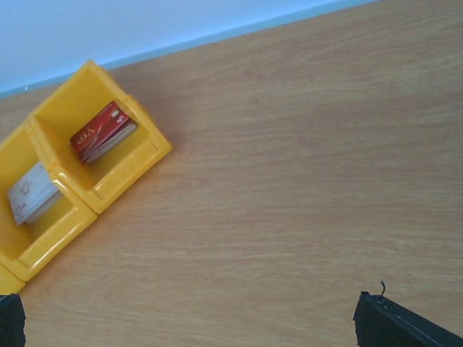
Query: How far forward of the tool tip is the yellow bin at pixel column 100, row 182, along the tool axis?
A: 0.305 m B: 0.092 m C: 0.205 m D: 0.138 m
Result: A
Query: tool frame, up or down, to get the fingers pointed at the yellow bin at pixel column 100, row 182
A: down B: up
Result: A
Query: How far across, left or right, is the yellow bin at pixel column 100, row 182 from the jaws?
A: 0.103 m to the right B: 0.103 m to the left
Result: B
